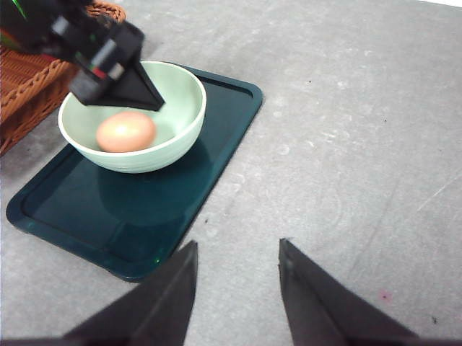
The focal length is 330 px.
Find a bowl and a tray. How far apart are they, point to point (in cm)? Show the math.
Bowl: pixel (178, 120), depth ≈ 34.4 cm
Tray: pixel (123, 221), depth ≈ 29.3 cm
Gap across the image ≈ 10.7 cm
Depth gap = 34.4 − 29.3 = 5.1 cm
Straight-line distance = √(gap across the image² + depth gap²) = √(10.7² + 5.1²) = 11.9 cm
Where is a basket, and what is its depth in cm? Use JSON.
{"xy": [34, 84], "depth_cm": 32.2}
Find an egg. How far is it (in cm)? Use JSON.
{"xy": [127, 131], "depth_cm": 30.2}
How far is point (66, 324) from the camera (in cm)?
24.4
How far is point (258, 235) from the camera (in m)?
0.29
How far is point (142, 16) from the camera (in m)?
0.53
